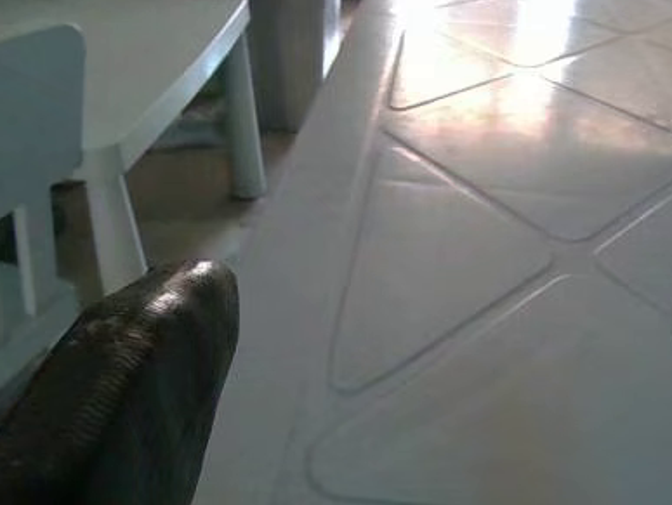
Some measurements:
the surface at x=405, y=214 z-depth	237 millimetres
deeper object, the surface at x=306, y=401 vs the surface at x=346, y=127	the surface at x=346, y=127
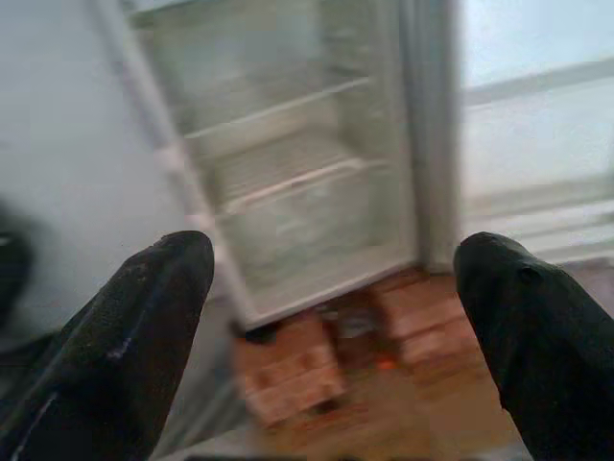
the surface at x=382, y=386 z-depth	937 millimetres
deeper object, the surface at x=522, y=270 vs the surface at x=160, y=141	the surface at x=160, y=141
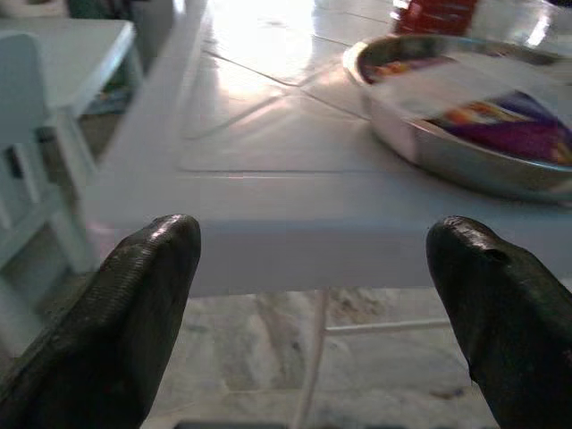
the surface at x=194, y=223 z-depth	100 millimetres
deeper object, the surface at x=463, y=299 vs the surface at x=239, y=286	the surface at x=239, y=286
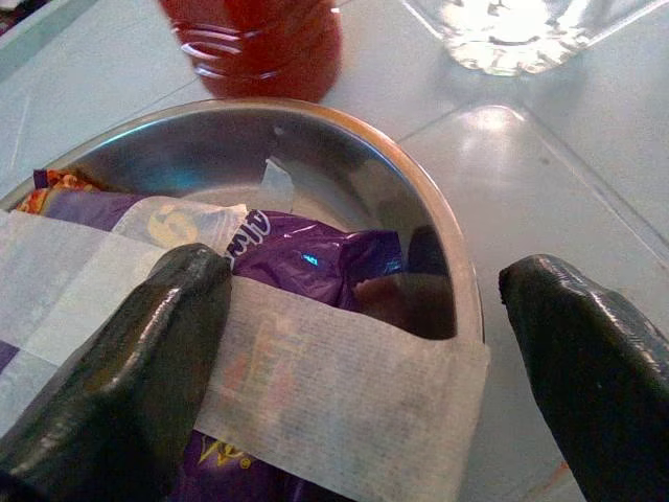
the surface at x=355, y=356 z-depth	87 millimetres
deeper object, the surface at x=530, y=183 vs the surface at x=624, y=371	the surface at x=530, y=183
